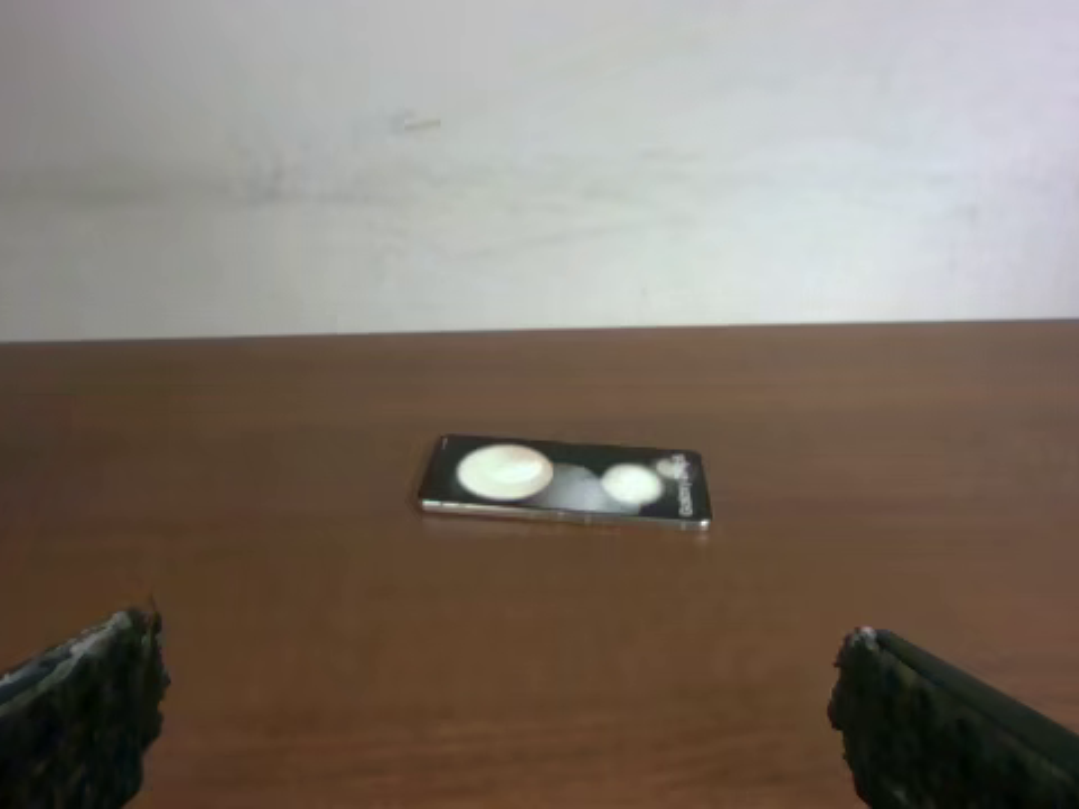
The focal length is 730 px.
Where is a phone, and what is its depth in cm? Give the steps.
Pixel: (524, 479)
Edge pixels: (425, 472), (707, 491)
Size in the image = √((707 − 425)² + (491 − 472)²) = 283 px
Actual size ≈ 17.1 cm
Distance = focal length × actual size ÷ size in the image = 730 × 17.1 ÷ 283 = 44.1 cm
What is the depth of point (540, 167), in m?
0.578
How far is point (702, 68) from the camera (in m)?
0.545
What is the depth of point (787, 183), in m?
0.588
